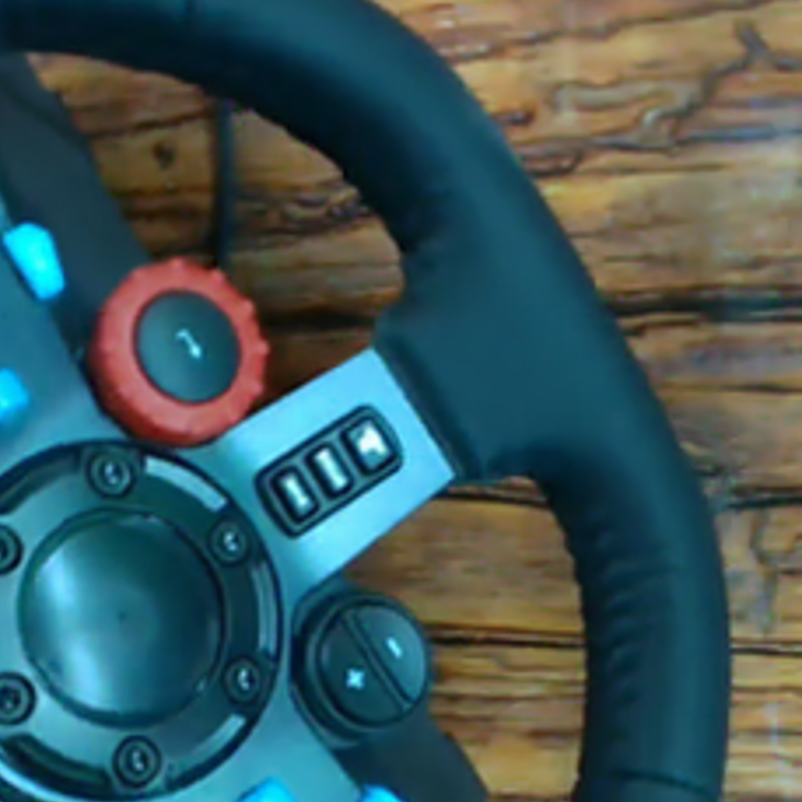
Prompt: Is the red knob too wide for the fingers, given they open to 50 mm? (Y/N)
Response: N

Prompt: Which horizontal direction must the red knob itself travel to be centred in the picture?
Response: right

